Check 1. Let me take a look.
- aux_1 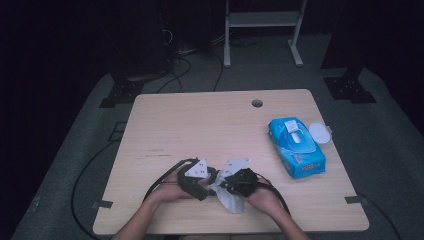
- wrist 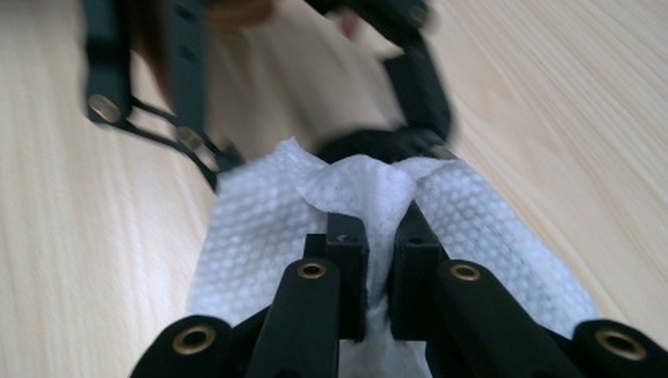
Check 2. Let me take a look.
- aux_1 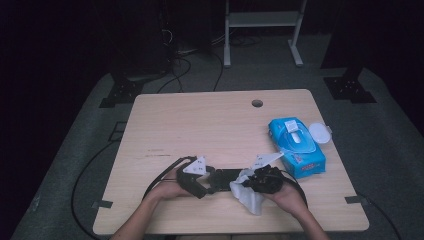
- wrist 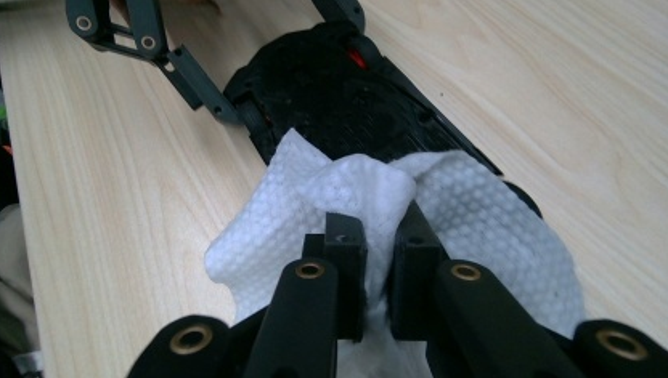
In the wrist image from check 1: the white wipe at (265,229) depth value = 4 inches
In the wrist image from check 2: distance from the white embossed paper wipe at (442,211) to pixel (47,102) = 9 inches
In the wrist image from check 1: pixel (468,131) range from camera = 7 inches
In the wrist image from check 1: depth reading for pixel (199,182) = 6 inches
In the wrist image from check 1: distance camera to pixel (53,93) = 7 inches
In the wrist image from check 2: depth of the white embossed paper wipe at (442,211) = 4 inches
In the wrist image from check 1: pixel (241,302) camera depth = 4 inches
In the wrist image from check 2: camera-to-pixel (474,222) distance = 4 inches
